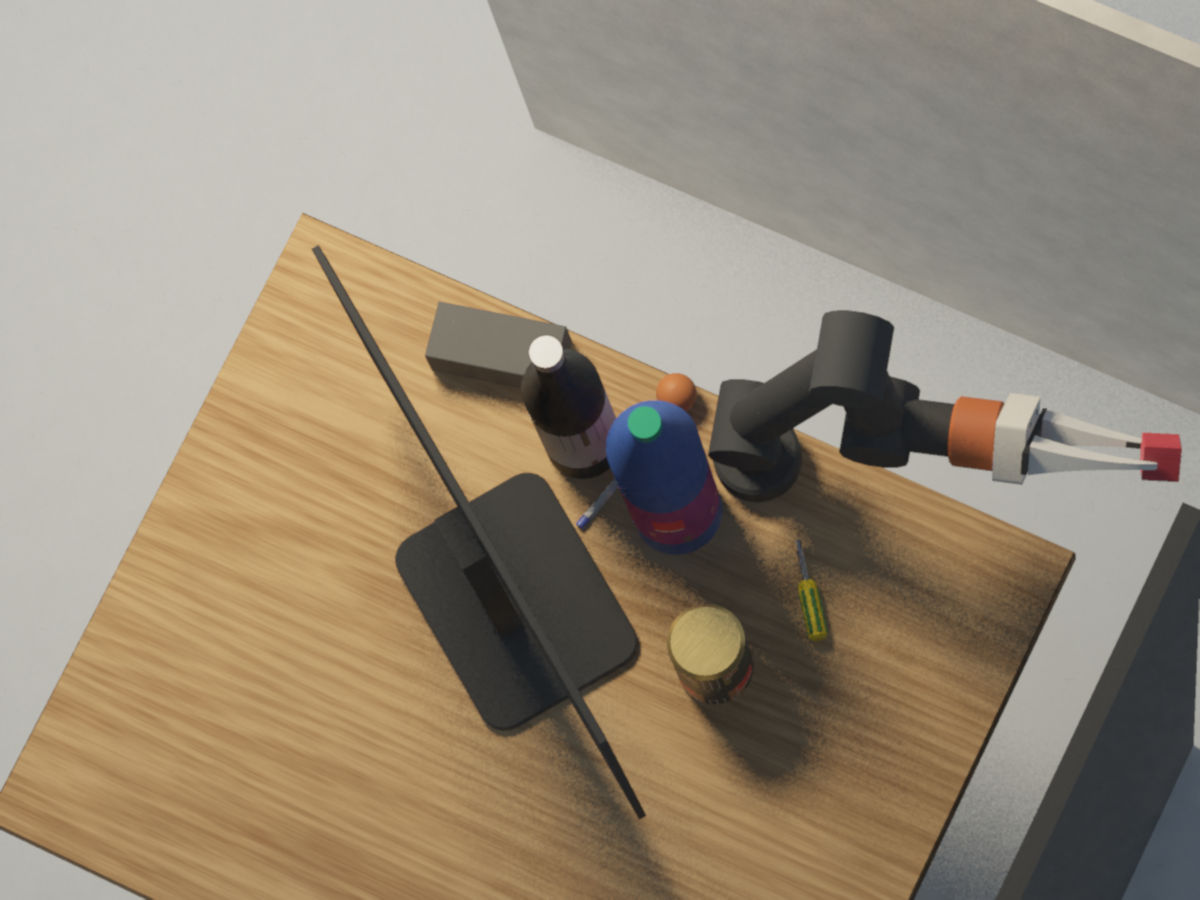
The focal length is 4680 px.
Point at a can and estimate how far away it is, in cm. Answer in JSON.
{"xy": [710, 654], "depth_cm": 439.6}
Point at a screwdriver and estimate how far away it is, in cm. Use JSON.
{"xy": [810, 601], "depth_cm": 449.4}
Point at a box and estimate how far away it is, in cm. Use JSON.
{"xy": [486, 343], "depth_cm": 456.8}
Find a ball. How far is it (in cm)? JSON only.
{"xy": [677, 390], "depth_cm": 454.5}
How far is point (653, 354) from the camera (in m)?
5.305
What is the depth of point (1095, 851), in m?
4.563
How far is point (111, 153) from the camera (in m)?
5.447
